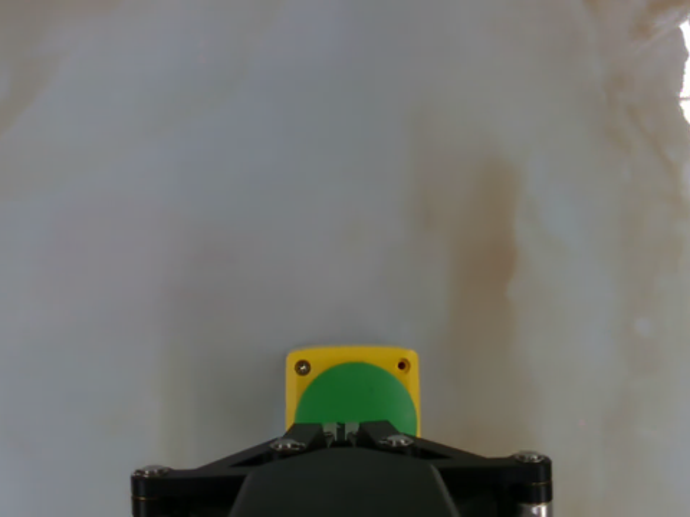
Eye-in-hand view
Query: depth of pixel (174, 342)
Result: 38.4 cm
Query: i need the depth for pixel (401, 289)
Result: 39.9 cm
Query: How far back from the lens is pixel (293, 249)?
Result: 39.5 cm
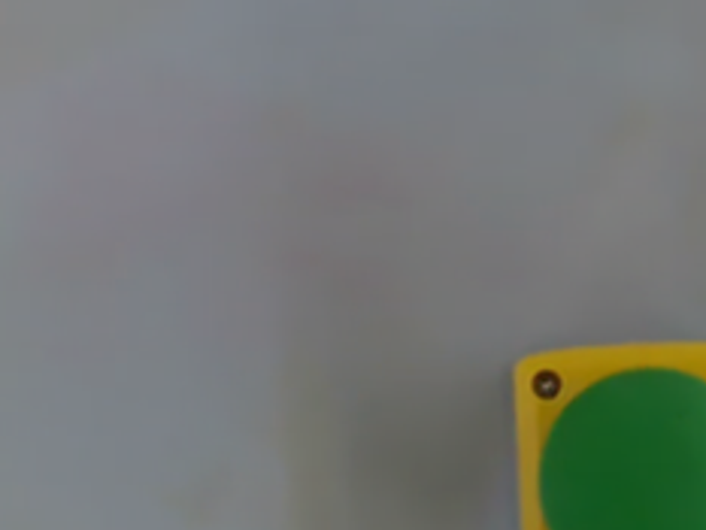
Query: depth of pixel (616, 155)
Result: 43.1 cm
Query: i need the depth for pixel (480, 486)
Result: 42.9 cm
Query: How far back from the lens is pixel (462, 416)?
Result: 43.1 cm
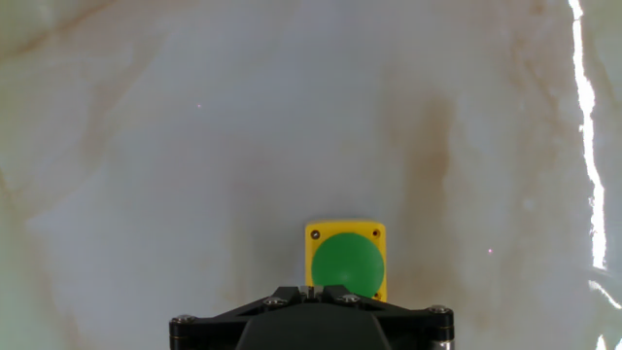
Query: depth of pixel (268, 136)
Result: 42.9 cm
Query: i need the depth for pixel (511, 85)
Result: 43.6 cm
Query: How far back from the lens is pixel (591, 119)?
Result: 44.0 cm
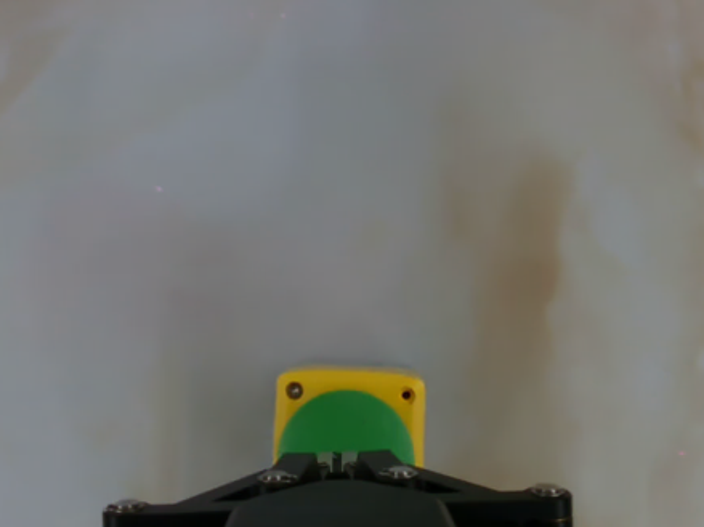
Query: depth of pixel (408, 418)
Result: 32.4 cm
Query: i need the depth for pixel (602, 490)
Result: 38.6 cm
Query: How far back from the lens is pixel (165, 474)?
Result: 38.8 cm
